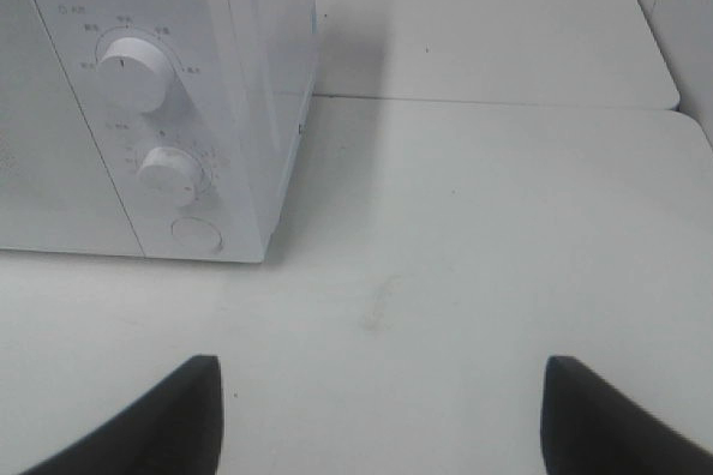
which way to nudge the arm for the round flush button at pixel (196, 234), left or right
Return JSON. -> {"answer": "left"}
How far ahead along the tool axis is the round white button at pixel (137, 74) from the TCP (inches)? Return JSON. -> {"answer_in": 9}
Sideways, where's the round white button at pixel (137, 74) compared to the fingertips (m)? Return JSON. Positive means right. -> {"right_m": -0.13}
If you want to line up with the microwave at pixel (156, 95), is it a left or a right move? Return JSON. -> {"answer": "left"}
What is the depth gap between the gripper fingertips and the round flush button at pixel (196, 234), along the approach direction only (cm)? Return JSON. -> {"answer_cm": 31}
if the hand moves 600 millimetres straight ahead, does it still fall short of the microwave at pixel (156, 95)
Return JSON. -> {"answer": false}
